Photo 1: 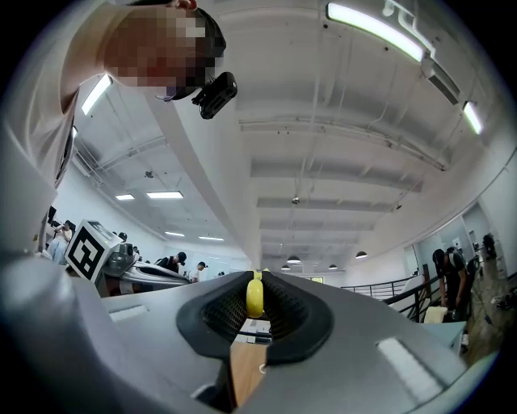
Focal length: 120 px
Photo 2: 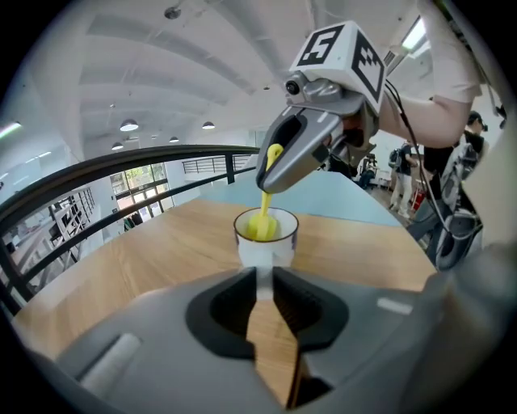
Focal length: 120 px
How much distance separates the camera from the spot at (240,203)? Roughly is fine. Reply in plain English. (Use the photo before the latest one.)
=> The camera is separated from the spot at (240,203) by 2.4 m.
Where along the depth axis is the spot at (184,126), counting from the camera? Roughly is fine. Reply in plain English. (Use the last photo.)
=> The spot at (184,126) is at a depth of 5.6 m.
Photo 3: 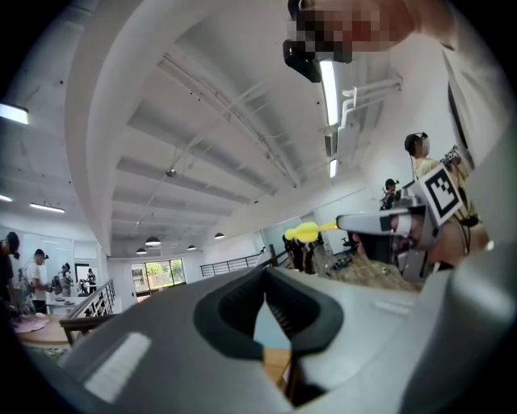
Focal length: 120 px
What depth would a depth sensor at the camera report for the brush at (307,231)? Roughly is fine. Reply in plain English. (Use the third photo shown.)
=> The depth of the brush at (307,231) is 0.2 m.
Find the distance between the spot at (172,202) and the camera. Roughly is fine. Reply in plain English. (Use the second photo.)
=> From where the picture was taken, the spot at (172,202) is about 7.6 m away.
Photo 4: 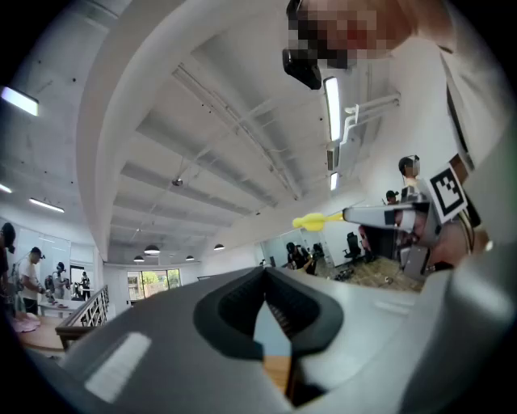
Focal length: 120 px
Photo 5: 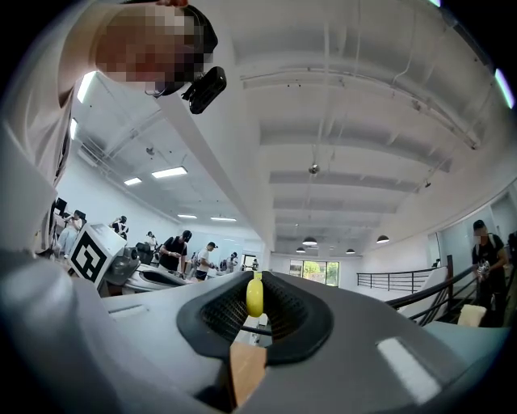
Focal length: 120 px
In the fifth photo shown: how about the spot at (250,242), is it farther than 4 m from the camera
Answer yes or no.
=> yes
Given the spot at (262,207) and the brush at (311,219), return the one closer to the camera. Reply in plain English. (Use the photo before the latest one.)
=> In the depth comparison of the spot at (262,207) and the brush at (311,219), the closer one is the brush at (311,219).
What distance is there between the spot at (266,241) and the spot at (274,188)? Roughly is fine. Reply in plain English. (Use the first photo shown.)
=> The 3D distance between the spot at (266,241) and the spot at (274,188) comes to 3.8 m.
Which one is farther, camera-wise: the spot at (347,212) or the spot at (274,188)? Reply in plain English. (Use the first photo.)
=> When the spot at (347,212) and the spot at (274,188) are compared by camera distance, the farther is the spot at (347,212).
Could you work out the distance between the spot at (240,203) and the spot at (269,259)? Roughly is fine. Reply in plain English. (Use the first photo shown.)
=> The distance of the spot at (240,203) from the spot at (269,259) is about 6.6 m.
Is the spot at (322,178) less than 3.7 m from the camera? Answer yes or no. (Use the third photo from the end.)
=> no
